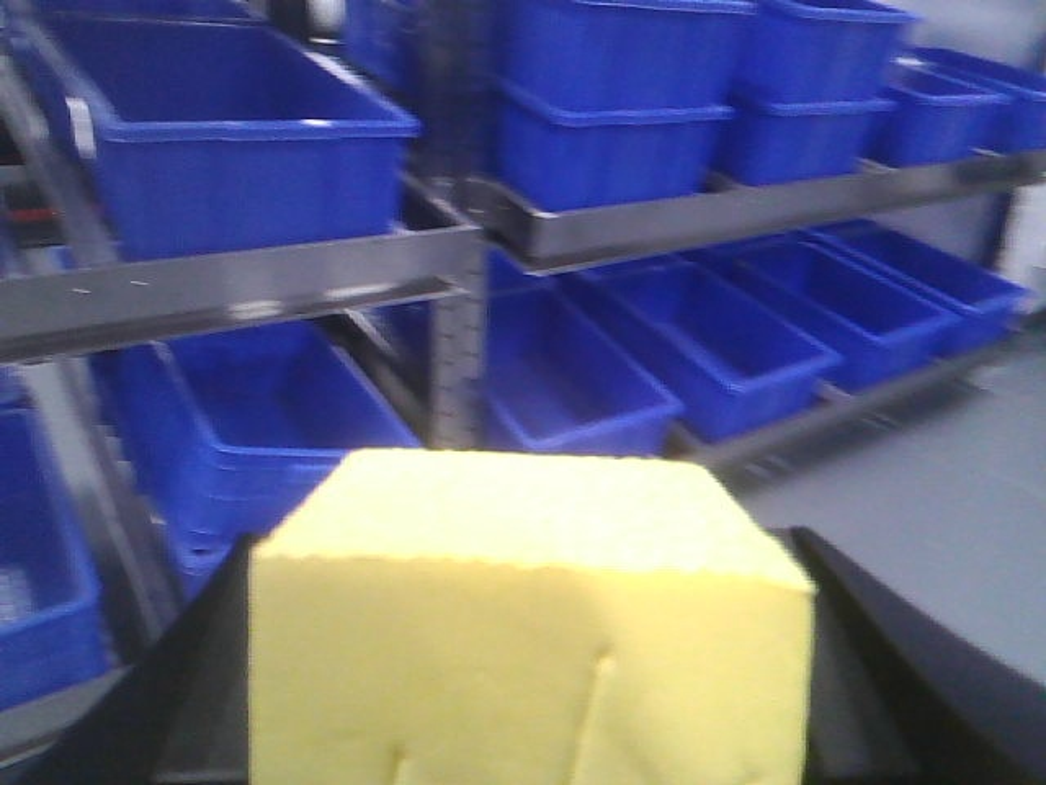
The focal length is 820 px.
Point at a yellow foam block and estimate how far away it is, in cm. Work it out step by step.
Pixel: (531, 640)
Endpoints: (249, 617), (813, 617)
Apparent span = 813 - 249 = 564 px
Real span ≈ 5.5 cm
Depth = focal length · real span / apparent span = 820 · 5.5 / 564 = 8.0 cm
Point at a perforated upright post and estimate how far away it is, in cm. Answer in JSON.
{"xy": [450, 327], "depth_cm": 120.6}
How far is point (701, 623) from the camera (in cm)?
8.0
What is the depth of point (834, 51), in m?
1.402
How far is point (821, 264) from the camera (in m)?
2.381
